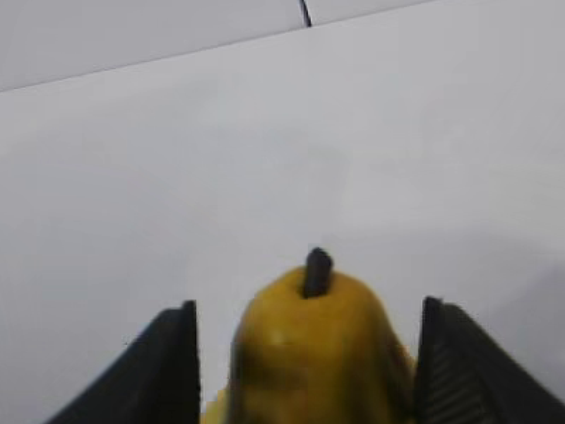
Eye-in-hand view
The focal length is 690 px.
Could you work out the distance between the spot at (372, 328) and the spot at (195, 249) (cm)? Roughly is fine. Number only. -> 17
Is the spot at (471, 4) located more distant from the camera compared to the spot at (195, 249)? Answer yes or no. -> Yes.
Tell me if the spot at (262, 67) is farther away than the spot at (526, 139). Answer yes or no. -> Yes.
Let me check the distance from the spot at (526, 139) to the spot at (31, 284). Give it in cm. Roughly is fine. Number only. -> 21
